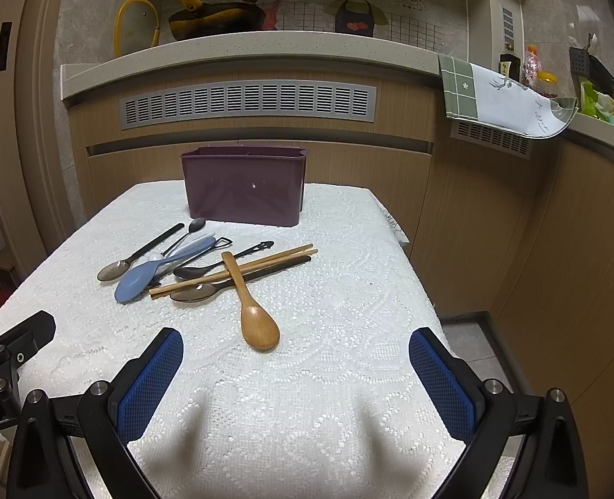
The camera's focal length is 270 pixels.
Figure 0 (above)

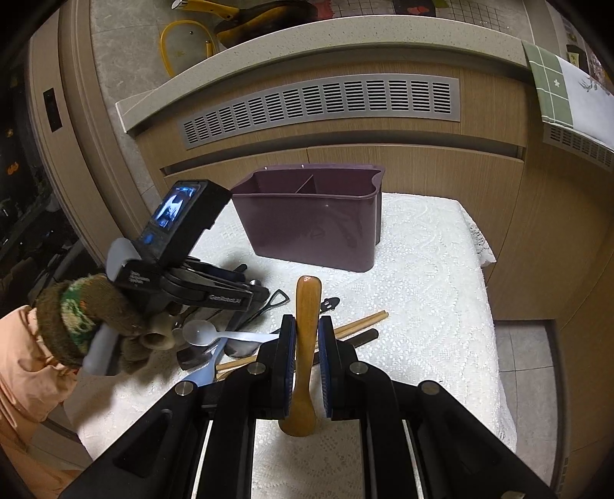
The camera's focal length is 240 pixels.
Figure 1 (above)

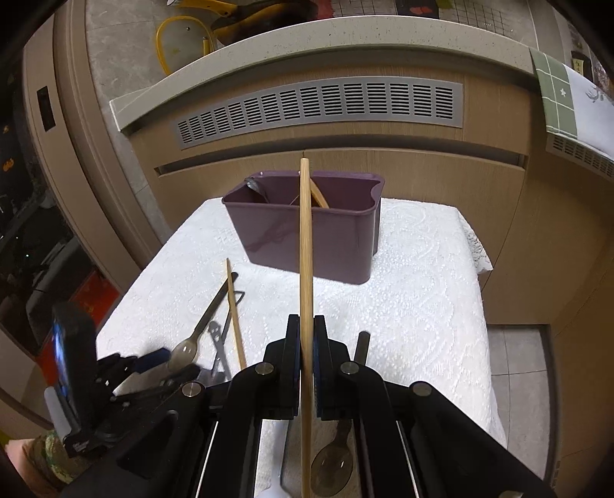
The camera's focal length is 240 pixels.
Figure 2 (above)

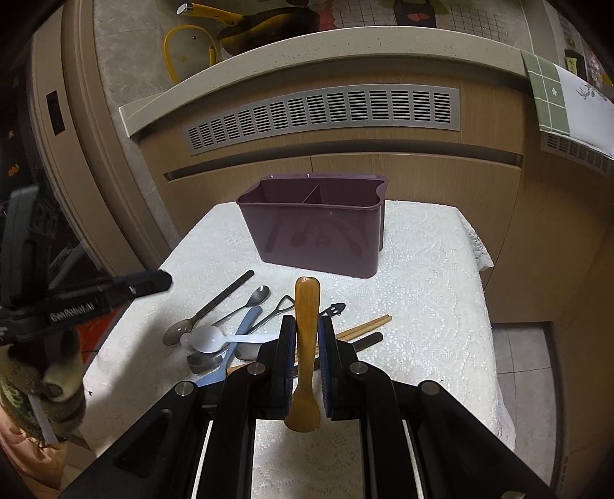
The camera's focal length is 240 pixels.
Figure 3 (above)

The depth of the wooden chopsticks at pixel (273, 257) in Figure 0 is 32.0 cm.
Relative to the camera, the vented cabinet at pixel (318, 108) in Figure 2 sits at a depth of 34.3 cm.
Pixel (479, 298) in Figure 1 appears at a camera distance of 21.8 cm.
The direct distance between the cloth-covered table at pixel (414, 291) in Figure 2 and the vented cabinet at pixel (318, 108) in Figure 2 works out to 32.8 cm.
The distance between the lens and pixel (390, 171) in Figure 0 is 57.7 cm.
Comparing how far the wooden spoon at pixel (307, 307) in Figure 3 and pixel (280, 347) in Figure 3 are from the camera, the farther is the wooden spoon at pixel (307, 307) in Figure 3.
